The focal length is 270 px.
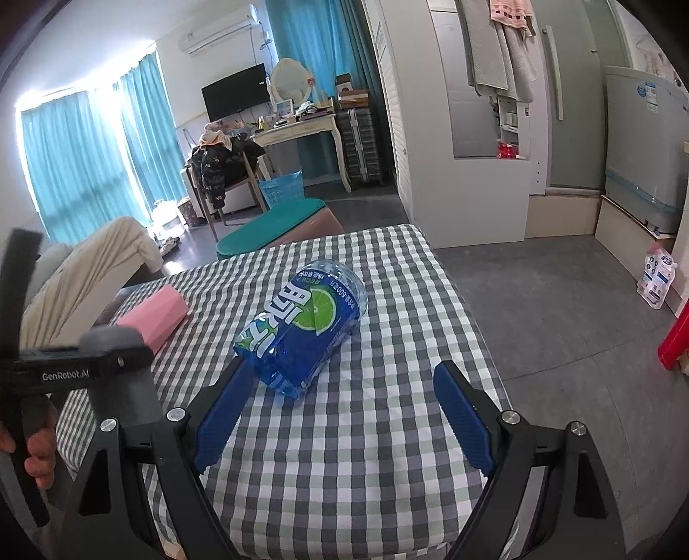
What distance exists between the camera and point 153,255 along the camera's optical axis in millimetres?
1421

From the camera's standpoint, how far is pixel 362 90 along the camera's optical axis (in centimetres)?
178.0

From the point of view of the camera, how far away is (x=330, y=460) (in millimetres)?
161

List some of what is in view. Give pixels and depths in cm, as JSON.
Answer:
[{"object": "grey-checked bench", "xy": [365, 439], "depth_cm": 17.0}, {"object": "crumpled blue plastic bottle", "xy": [301, 328], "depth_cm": 18.9}, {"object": "pink faceted block", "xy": [153, 316], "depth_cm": 27.0}]

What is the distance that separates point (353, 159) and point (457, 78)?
141.2 cm

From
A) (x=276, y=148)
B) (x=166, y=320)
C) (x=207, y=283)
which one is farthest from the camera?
(x=276, y=148)

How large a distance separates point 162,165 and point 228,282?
11.637ft

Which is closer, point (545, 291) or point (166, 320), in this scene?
point (166, 320)

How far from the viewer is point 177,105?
208.6cm

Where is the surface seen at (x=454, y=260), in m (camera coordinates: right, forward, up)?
(0.527, 1.192, 0.138)

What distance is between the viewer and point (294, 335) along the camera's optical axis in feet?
0.61

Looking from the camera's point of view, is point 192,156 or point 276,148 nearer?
point 192,156

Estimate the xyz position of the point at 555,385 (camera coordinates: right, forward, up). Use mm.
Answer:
(668, 600, -305)

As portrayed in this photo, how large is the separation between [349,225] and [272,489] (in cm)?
167.3

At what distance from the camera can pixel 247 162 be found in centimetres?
168.1

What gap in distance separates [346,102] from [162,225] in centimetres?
226.5

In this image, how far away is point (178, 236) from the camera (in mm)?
2334

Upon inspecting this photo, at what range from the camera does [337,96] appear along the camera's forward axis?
6.528 feet
